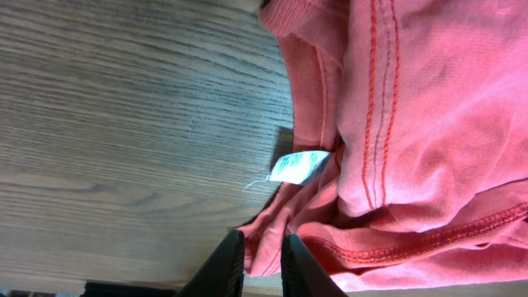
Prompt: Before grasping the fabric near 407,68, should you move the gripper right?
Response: Yes

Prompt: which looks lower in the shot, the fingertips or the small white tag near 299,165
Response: The fingertips

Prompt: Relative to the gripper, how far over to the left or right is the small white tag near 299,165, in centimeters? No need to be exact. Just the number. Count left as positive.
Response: -2

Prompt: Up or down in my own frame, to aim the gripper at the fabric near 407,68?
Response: up

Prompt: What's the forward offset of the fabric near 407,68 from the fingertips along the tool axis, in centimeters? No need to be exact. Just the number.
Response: 2

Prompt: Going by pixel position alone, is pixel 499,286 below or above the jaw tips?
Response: Below

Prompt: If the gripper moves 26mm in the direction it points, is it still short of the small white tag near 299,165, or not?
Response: Yes

